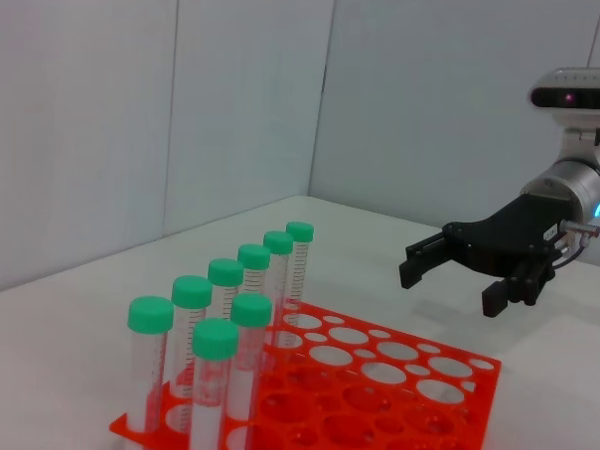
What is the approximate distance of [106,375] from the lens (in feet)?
1.439

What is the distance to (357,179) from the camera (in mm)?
1019

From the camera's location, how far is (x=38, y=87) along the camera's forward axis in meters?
0.532

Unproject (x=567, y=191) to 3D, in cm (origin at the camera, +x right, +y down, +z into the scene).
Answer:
(23.5, -3.0, 54.1)

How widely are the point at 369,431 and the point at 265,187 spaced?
63.2 cm

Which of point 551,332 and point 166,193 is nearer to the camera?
point 551,332

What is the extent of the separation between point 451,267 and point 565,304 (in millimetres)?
139

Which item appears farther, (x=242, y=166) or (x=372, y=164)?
(x=372, y=164)

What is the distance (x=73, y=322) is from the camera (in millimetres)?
506

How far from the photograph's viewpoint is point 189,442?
28.8 cm

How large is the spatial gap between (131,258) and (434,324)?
1.077ft

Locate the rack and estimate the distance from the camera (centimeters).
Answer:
[396, 385], 37.5 centimeters

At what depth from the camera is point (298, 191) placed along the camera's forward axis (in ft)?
3.388

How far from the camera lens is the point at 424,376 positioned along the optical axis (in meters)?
0.390

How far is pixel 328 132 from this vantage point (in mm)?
1026

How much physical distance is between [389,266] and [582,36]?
0.420 metres

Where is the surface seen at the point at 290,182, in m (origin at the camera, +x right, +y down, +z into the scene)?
(-0.016, -0.071, 0.998)

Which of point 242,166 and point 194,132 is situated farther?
point 242,166
